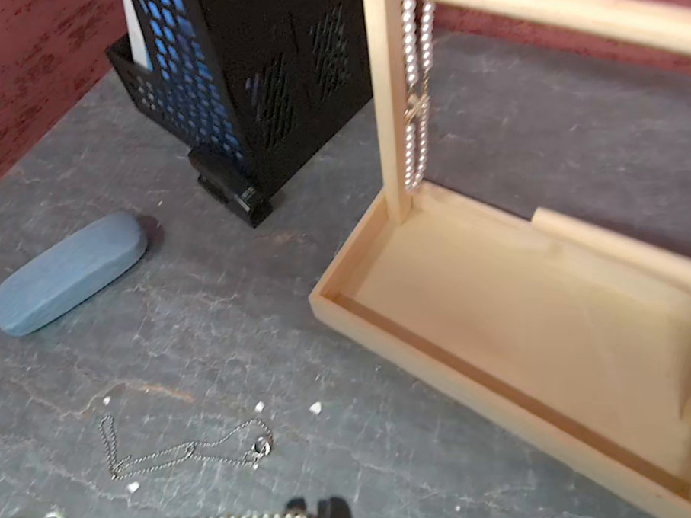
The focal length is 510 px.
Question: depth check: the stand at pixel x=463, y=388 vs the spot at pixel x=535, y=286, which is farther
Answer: The spot at pixel x=535, y=286.

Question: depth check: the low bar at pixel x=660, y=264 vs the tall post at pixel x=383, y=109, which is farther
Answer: The tall post.

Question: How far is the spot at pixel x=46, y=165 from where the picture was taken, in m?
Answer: 0.627 m.

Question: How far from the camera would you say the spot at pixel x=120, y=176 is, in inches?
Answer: 23.6 in.

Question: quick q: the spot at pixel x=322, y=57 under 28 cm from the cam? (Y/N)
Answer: N.

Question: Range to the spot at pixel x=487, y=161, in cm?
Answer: 54.0 cm.

